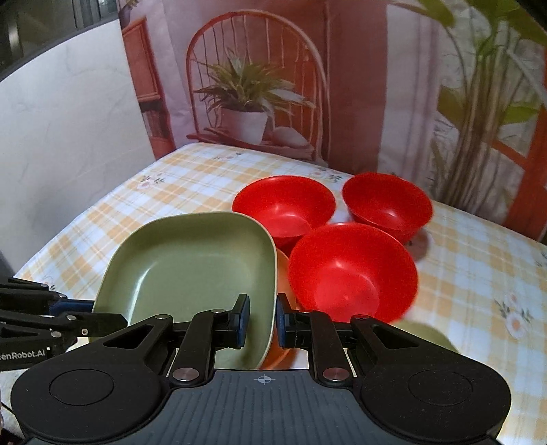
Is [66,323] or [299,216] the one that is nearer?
[66,323]

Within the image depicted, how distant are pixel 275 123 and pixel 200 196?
10.72 inches

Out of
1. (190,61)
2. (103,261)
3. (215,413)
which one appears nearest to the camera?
(215,413)

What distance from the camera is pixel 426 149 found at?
1.234ft

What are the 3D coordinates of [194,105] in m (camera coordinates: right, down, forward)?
(-0.201, -0.394, 0.660)

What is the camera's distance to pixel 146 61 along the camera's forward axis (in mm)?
627

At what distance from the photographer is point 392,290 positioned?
22.5 cm

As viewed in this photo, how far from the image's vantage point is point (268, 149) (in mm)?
608

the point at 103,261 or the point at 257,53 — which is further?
the point at 257,53

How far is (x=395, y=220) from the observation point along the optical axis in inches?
12.50

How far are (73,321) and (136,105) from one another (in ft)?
3.56

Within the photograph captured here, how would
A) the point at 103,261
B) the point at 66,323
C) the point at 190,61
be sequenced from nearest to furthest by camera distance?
the point at 66,323
the point at 103,261
the point at 190,61

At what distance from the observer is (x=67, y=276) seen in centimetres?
30.8

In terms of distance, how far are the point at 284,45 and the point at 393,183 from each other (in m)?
0.35

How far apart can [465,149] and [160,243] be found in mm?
482

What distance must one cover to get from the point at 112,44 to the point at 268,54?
79.1 centimetres

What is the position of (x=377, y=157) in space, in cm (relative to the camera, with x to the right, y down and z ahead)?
(23.1, -16.3, 45.9)

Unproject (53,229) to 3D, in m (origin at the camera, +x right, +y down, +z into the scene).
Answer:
(-0.994, -0.046, 0.913)

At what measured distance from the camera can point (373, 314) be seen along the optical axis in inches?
8.93

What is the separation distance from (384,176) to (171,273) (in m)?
0.29

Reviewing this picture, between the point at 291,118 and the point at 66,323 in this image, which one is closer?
the point at 66,323

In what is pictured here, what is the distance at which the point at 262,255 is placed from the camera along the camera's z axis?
0.601 ft

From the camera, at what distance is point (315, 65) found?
402 mm
